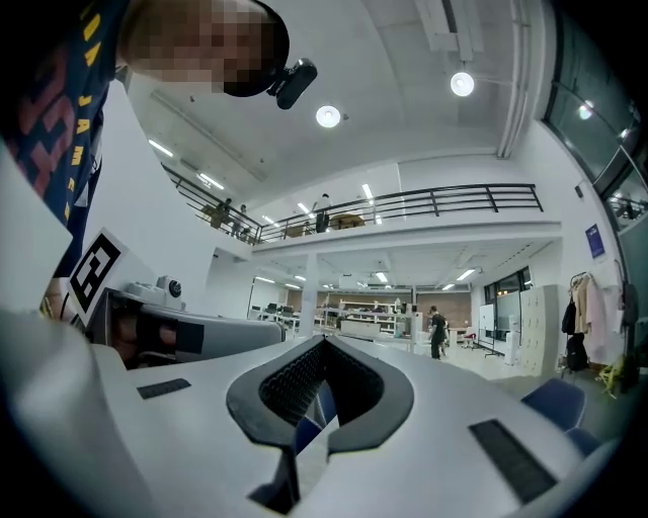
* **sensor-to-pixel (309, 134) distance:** 3.67 meters
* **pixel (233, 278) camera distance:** 5.29 meters
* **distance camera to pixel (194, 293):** 1.98 meters
